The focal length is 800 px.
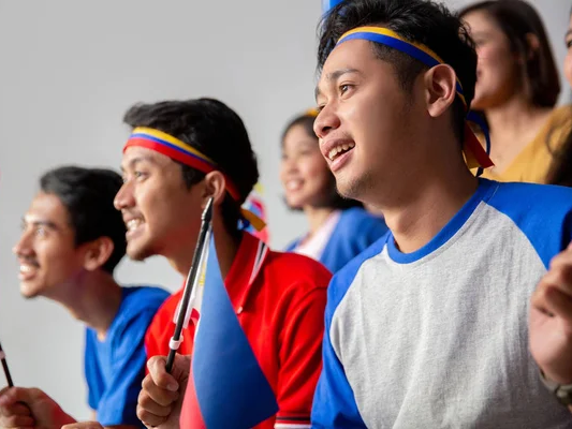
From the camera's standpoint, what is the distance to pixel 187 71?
131 inches

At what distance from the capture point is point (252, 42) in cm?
331

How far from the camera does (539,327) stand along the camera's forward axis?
0.84m

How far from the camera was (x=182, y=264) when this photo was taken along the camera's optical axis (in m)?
1.70

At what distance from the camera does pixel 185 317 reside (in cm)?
121

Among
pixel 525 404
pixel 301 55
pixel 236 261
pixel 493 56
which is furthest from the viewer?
pixel 301 55

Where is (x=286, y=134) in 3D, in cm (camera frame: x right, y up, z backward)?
(0, 28, -281)

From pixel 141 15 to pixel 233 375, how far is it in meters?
2.53

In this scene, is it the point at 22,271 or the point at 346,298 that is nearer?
the point at 346,298

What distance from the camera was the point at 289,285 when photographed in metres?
1.52

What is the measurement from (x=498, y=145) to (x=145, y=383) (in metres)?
1.12

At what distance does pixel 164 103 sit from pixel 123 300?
539mm

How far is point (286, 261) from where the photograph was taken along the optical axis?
5.26 feet

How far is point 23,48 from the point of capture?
3407mm

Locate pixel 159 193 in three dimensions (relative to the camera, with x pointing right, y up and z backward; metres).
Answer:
(-0.26, 0.04, -1.67)

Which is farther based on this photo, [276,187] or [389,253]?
[276,187]

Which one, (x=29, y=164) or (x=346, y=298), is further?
(x=29, y=164)

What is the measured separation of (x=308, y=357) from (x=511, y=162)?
2.54 feet

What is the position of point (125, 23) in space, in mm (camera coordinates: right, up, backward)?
(-679, 808, -3386)

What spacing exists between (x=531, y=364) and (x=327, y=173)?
1.70m

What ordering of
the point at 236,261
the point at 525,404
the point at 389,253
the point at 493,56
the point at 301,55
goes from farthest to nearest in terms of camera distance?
the point at 301,55, the point at 493,56, the point at 236,261, the point at 389,253, the point at 525,404

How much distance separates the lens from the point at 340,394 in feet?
3.96

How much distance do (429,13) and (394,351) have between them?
516mm
